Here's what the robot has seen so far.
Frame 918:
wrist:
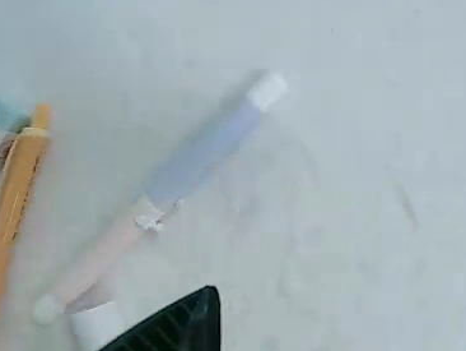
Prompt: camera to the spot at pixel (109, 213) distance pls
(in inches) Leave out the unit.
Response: 9.5

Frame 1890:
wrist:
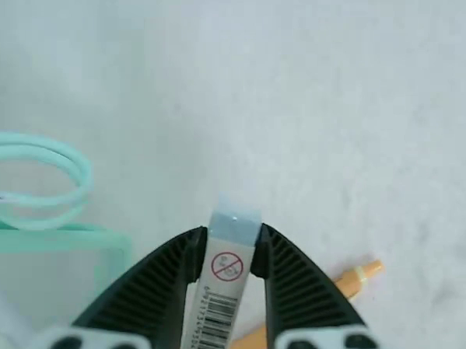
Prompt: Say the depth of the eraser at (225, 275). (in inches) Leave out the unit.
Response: 4.9

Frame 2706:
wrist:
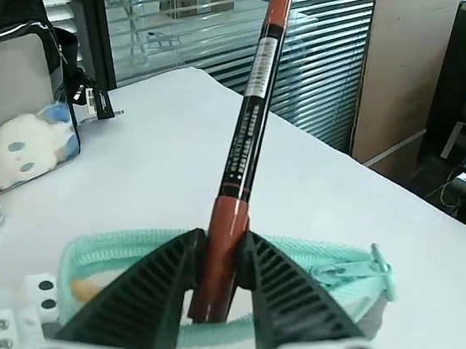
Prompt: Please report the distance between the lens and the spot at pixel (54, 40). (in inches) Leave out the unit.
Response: 16.3

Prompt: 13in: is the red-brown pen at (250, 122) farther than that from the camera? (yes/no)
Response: No.

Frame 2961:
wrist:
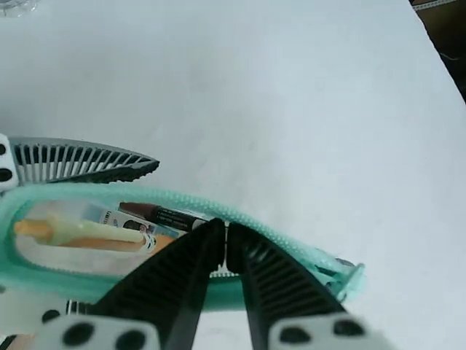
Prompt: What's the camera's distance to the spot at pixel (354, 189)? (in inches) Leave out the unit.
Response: 12.3

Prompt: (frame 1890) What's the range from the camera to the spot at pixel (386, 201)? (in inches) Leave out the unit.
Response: 7.8

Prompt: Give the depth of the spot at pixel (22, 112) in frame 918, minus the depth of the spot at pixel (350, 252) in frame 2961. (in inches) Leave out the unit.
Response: -2.6

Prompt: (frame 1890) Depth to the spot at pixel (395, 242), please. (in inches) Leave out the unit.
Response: 7.7

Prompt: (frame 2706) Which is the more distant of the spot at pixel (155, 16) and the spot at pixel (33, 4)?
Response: spot at pixel (155, 16)

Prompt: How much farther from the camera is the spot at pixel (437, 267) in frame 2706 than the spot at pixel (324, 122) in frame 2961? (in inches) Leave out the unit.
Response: 2.9

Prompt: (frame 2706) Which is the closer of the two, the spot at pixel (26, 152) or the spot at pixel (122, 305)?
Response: spot at pixel (122, 305)

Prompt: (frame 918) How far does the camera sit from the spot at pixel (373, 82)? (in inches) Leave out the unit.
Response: 8.8

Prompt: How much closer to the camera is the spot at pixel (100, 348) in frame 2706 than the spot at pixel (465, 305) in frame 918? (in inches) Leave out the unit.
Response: 5.5

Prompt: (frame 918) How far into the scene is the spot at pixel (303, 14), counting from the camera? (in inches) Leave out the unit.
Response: 9.0

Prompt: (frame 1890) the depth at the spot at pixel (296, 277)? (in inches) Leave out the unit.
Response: 4.0

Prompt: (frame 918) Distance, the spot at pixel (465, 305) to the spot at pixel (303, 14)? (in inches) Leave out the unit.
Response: 5.1

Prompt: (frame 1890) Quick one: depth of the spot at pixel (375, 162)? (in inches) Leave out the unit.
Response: 7.9

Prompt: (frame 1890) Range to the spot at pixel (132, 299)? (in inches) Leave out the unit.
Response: 3.6

